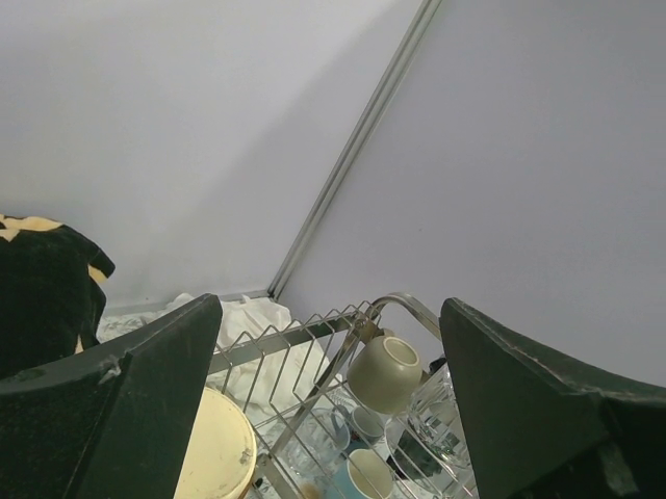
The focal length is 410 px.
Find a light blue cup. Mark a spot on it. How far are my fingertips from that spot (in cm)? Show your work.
Where the fingertips would meet: at (325, 305), depth ≈ 14.9 cm
Light blue cup: at (364, 477), depth ≈ 62.8 cm
Forward = object depth − fingertip depth = 62.8 − 14.9 = 47.9 cm
Right of the fingertips ≈ 4.9 cm
Down from the fingertips ≈ 33.0 cm
Total distance = √(forward² + right² + down²) = √(47.9² + 4.9² + 33.0²) = 58.4 cm
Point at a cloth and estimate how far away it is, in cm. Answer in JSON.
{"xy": [54, 269], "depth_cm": 47.9}
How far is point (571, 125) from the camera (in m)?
0.68
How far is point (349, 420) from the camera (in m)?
0.73
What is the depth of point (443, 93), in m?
0.82
